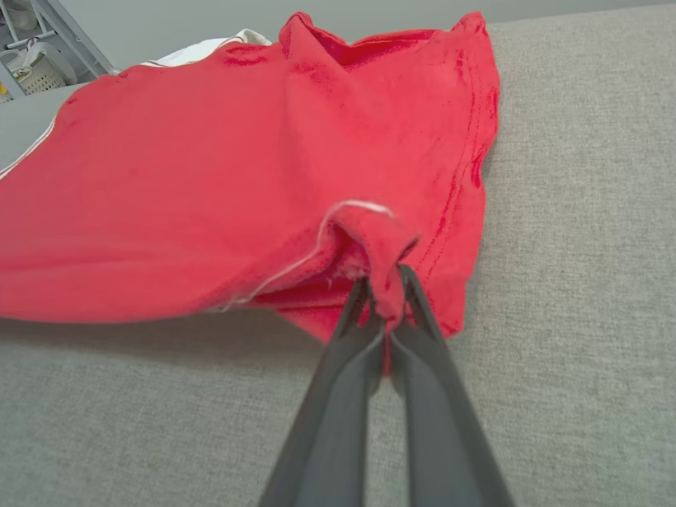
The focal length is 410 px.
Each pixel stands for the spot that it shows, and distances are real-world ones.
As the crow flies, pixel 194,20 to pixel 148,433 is 59 cm.
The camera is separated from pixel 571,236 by 17 cm.
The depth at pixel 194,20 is 58 cm.
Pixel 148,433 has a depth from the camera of 18 cm.
